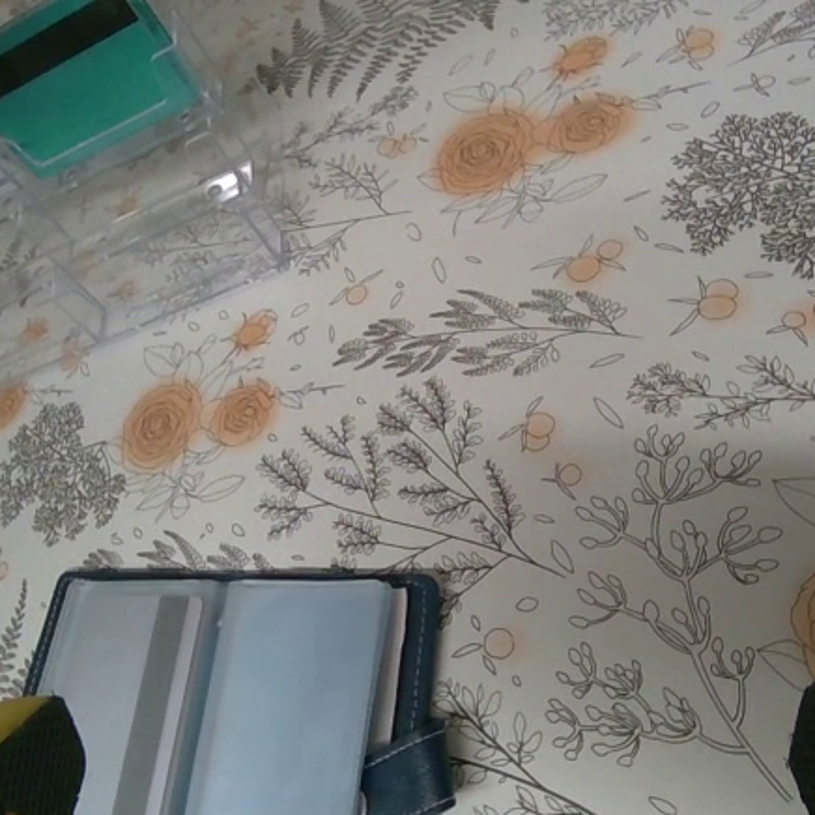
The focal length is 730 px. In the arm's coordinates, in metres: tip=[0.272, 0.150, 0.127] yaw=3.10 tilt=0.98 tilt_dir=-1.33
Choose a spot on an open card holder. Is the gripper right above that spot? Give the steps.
Open card holder: pixel (238, 729)
Going straight down, the gripper lands at: (609, 776)
Error right in the picture ≈ -0.106 m
Error up in the picture ≈ 0.017 m
Picture right, in the arm's axes = (cos(yaw), sin(yaw)) = (cos(3.10), sin(3.10)) = (-0.999, 0.042)
Picture up, in the arm's axes = (-sin(yaw), cos(yaw)) = (-0.042, -0.999)
Move = error right × picture right + error up × picture up = -0.106 × (-0.999, 0.042) + 0.017 × (-0.042, -0.999) = (0.105, -0.021) m
Target = tip + move = (0.272, 0.150) + (0.105, -0.021) = (0.377, 0.129) m
Distance to move = √(0.105² + (-0.021)²) = 0.107 m
Lined up (within 0.02 m)? 0.107 ≥ 0.02, so no
